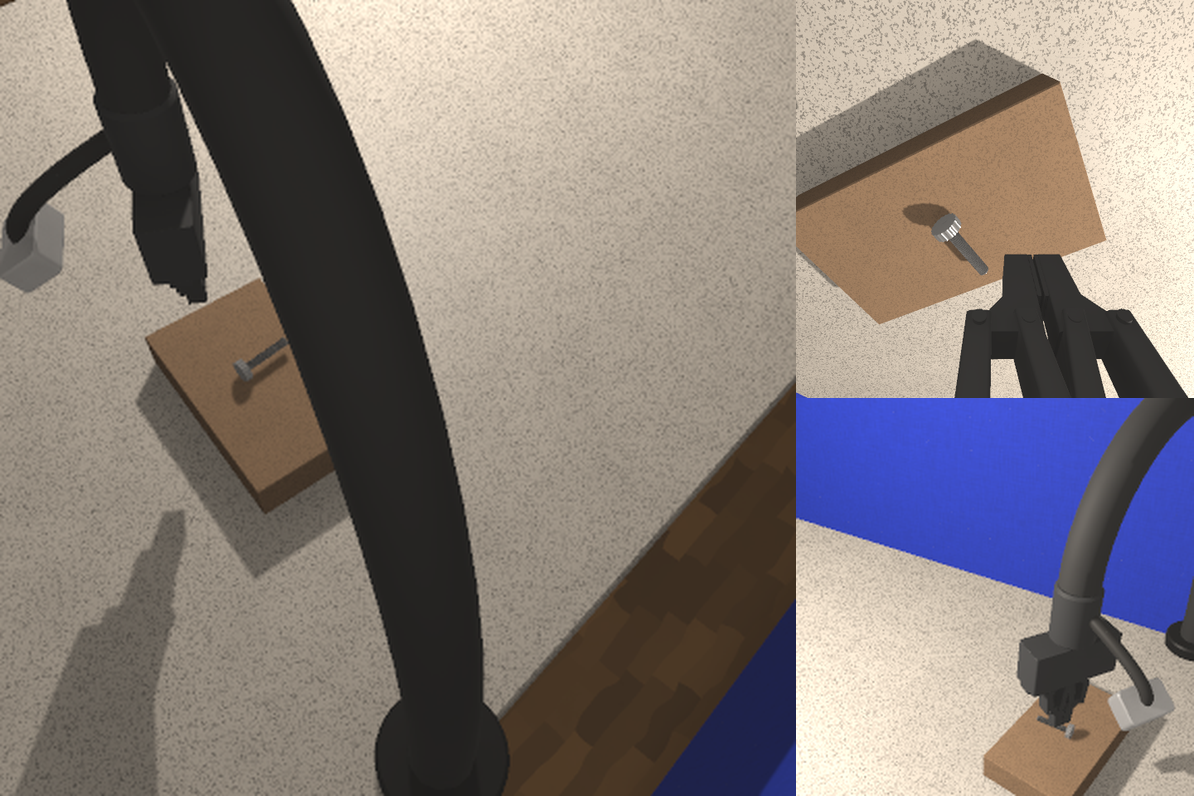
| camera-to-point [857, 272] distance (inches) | 7.9 |
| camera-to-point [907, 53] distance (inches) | 6.6 |
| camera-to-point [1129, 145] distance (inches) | 8.5 |
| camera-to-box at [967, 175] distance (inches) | 6.8 |
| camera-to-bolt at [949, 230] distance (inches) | 6.7 |
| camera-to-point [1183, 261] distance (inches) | 11.3 |
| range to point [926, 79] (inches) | 7.0 |
